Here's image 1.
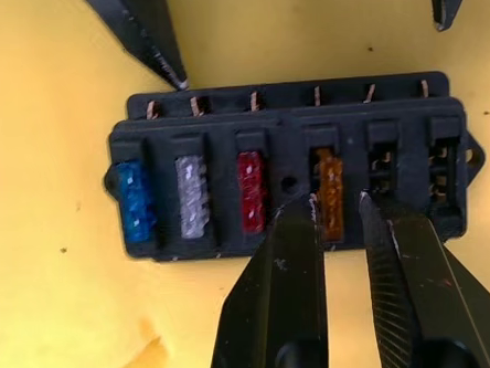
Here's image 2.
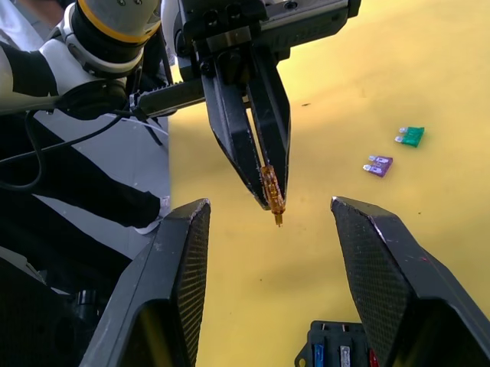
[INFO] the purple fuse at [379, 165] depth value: 24cm
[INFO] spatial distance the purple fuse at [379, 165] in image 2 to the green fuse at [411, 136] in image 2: 4cm
